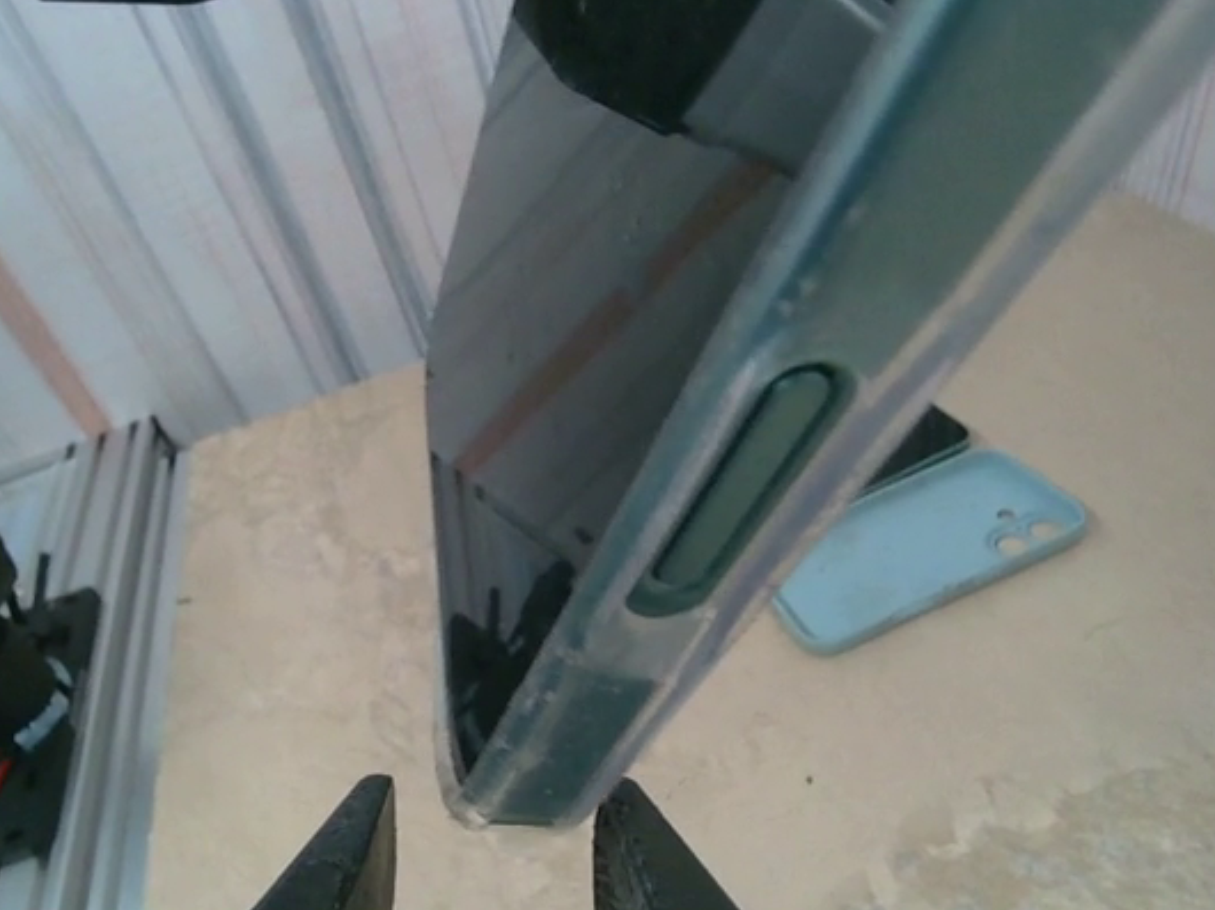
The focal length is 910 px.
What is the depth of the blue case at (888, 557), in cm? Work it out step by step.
Physical size ≈ 15.3 cm
Edges: (778, 608), (1049, 484)
Size in the image = sqrt((1049 - 778)^2 + (608 - 484)^2) = 298 px
Distance from the camera = focal length * physical size / size in the image = 910 * 15.3 / 298 = 46.7 cm
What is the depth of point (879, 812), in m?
0.363
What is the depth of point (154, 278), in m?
0.716
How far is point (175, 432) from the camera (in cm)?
80.3
